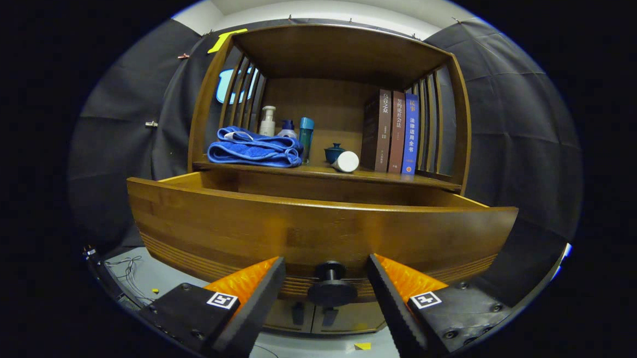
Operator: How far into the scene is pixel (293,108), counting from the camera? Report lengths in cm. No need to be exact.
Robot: 59 cm.
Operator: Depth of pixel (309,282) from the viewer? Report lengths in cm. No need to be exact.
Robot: 14 cm.
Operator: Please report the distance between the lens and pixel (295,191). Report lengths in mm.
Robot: 355 mm.
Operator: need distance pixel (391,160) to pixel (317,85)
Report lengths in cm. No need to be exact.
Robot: 42 cm.
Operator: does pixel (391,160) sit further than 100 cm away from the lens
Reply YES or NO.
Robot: NO.
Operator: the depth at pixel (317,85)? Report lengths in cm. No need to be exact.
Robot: 58 cm.
